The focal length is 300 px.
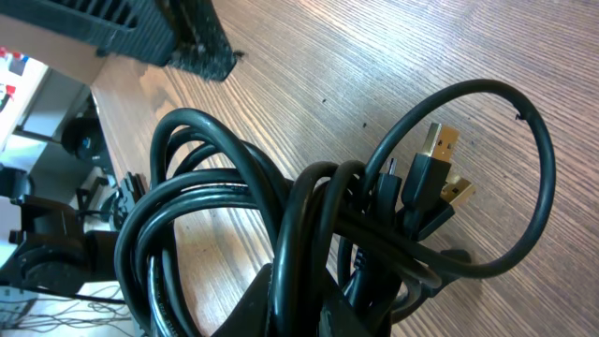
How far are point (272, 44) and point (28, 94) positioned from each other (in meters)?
1.830

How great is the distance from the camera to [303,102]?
333 mm

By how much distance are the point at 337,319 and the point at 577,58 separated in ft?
0.833

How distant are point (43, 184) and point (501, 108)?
2861mm

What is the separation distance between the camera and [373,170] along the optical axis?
0.112m

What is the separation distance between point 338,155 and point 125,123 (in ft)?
1.537

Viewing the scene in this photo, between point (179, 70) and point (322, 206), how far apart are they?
1.632ft

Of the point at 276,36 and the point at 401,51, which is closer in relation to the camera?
the point at 401,51

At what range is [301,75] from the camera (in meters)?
0.344

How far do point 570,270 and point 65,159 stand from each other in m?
2.756

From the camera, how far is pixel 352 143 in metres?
0.287

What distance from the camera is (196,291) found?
36.0 cm

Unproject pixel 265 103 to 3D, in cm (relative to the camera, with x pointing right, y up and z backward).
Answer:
(-3.7, 7.8, -36.7)

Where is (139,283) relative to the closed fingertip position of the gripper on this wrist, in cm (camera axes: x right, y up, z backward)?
(-5.9, -0.9, -1.9)

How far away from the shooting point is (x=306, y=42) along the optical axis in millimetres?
352

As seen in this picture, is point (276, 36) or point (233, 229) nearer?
point (233, 229)

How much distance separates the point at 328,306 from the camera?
2.60 inches

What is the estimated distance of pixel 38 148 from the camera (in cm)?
209.5

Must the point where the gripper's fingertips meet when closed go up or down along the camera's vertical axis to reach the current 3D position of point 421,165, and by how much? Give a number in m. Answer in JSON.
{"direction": "up", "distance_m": 0.036}

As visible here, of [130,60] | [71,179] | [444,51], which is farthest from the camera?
[71,179]

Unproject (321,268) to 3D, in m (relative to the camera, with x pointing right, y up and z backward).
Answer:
(0.006, -0.025, -0.076)

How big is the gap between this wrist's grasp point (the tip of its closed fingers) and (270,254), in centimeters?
22.4

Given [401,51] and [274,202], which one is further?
[401,51]

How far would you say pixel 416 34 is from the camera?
276 mm

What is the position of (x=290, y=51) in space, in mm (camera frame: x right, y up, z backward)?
(-7, 140, -364)

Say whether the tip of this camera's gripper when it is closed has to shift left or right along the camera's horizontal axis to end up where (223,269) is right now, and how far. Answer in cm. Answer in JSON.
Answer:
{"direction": "left", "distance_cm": 8.3}

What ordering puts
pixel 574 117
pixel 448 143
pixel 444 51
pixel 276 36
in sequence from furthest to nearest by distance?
pixel 276 36
pixel 444 51
pixel 574 117
pixel 448 143
